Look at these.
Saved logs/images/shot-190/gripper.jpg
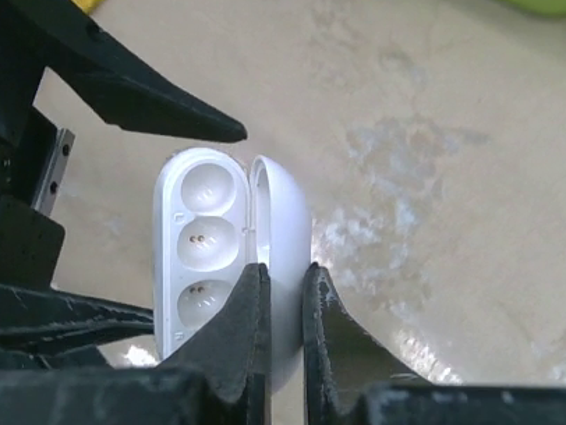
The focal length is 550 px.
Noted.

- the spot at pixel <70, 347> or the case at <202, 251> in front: the case at <202, 251>
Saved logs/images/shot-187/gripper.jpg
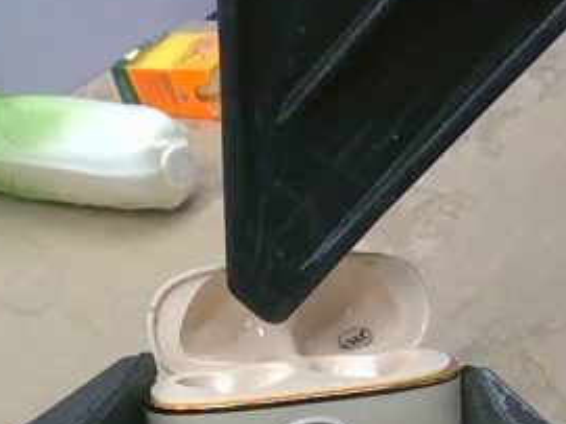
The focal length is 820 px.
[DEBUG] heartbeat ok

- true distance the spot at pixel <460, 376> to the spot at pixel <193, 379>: 4.5 centimetres
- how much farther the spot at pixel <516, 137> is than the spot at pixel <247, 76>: 41.6 centimetres
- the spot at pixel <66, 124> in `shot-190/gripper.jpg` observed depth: 50.6 centimetres
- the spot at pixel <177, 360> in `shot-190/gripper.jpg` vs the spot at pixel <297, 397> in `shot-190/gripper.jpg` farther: the spot at pixel <297, 397> in `shot-190/gripper.jpg`
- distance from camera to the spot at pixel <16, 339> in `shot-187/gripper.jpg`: 50.7 centimetres
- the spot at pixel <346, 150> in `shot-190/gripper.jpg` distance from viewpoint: 45.4 centimetres
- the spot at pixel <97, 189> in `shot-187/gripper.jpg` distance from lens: 57.2 centimetres
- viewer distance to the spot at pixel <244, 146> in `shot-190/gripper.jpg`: 46.9 centimetres
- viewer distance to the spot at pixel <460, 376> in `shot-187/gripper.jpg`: 13.7 centimetres
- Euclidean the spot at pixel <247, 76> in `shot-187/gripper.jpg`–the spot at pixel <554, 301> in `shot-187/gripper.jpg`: 31.4 centimetres
